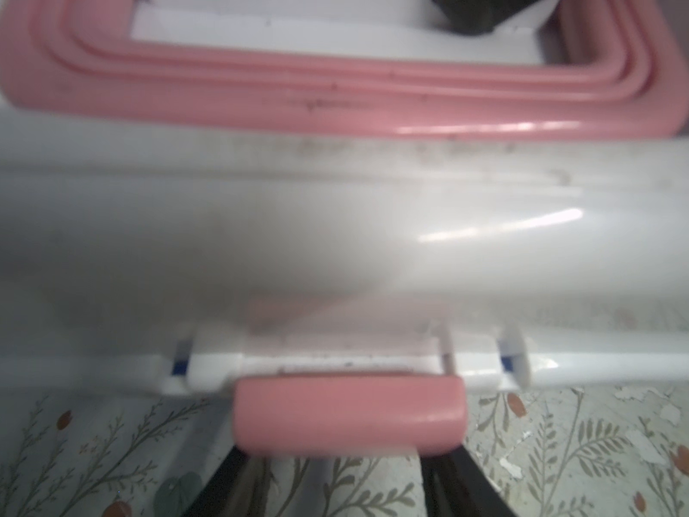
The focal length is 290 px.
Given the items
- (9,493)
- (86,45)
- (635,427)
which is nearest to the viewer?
(86,45)

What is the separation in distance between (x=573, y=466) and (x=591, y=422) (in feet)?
0.08

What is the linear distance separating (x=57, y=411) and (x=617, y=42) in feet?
0.74

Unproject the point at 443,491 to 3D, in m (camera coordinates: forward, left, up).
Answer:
(0.071, -0.024, -0.054)

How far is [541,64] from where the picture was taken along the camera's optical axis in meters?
0.06

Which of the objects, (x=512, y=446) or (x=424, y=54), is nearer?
(x=424, y=54)

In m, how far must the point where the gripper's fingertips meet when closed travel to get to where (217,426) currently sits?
0.07

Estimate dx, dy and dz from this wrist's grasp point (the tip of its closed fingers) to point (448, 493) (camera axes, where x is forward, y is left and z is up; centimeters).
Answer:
(-2.6, -2.5, -0.1)

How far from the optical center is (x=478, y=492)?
0.203 feet

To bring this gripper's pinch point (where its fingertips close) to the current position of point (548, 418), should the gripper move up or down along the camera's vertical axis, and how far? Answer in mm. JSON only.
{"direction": "down", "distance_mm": 23}

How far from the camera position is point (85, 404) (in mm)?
135

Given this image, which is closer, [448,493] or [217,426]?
[448,493]

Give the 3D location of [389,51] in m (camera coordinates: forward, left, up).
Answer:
(0.060, -0.009, 0.040)

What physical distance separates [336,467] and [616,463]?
13.1 centimetres

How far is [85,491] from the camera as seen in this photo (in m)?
0.12

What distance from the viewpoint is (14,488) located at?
12.2cm

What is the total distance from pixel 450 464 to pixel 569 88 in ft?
0.26

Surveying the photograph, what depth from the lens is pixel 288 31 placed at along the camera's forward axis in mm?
61

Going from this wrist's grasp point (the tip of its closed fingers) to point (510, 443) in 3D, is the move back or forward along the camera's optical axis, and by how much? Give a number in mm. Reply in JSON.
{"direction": "forward", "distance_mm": 43}

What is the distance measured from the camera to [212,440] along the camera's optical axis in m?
0.13

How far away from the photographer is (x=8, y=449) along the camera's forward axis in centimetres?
12.7

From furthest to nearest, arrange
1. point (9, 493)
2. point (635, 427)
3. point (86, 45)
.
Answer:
point (635, 427)
point (9, 493)
point (86, 45)

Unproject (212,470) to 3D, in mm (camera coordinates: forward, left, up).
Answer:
(128, 58, -87)

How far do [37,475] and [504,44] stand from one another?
0.720 ft

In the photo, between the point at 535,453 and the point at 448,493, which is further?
the point at 535,453

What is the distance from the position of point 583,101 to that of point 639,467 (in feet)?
0.57

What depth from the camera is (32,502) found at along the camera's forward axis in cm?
12.1
